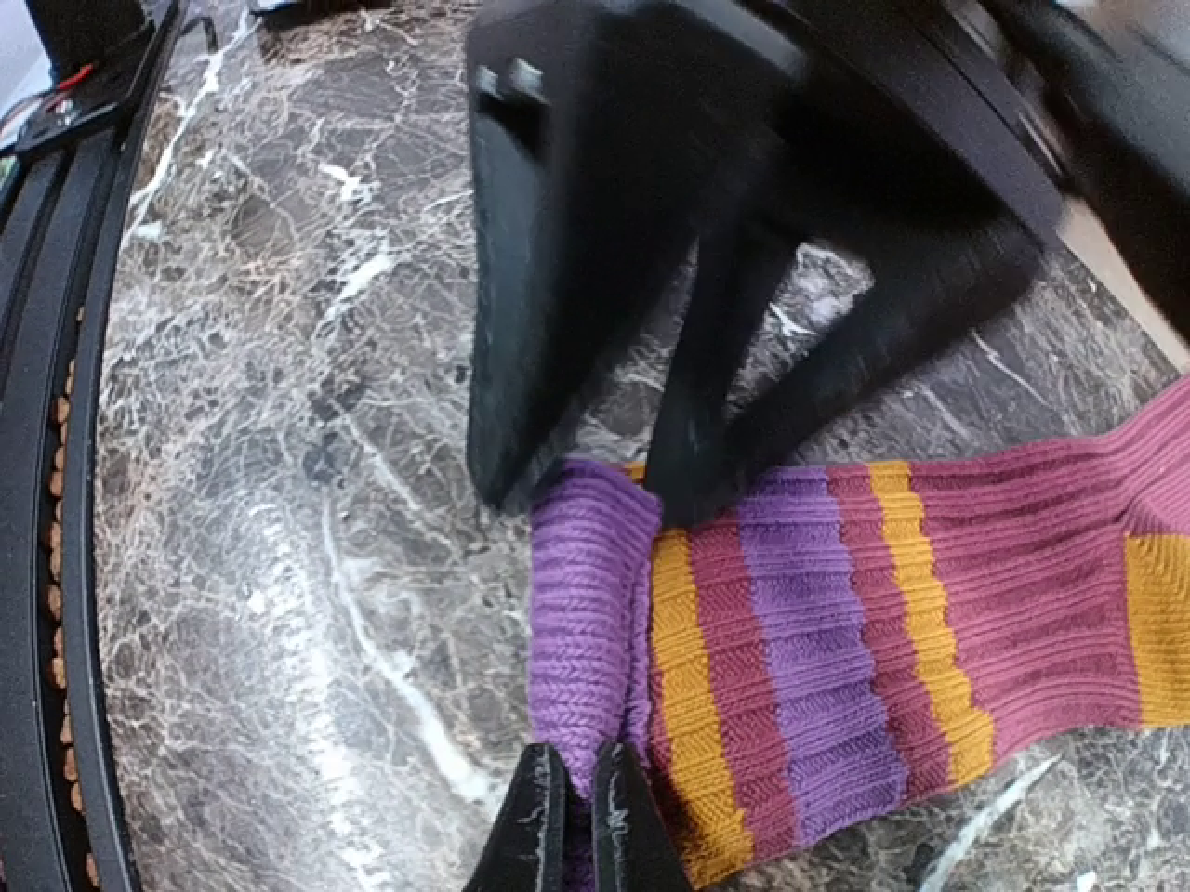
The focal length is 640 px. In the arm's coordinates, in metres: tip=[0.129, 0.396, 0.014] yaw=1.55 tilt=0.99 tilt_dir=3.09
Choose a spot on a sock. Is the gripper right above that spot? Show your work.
Sock: at (815, 660)
Where the gripper would land: (579, 770)
Offset right in the picture ≈ 0.041 m
Offset up in the picture ≈ 0.017 m
Picture right, in the arm's axes = (cos(yaw), sin(yaw)) = (cos(1.55), sin(1.55)) = (0.021, 1.000)
Picture up, in the arm's axes = (-sin(yaw), cos(yaw)) = (-1.000, 0.021)
Move = offset right × picture right + offset up × picture up = 0.041 × (0.021, 1.000) + 0.017 × (-1.000, 0.021) = (-0.016, 0.041) m
Goal = tip + move = (0.129, 0.396) + (-0.016, 0.041) = (0.113, 0.437) m
Distance to move = √((-0.016)² + 0.041²) = 0.044 m
Lined up (within 0.02 m)? 0.044 ≥ 0.02, so no
